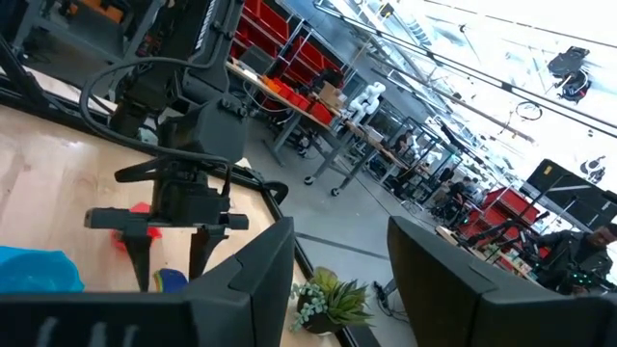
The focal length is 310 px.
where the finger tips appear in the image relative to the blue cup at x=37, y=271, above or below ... above
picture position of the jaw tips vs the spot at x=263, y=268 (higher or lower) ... higher
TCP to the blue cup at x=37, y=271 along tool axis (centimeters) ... 16.3
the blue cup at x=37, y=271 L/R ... left
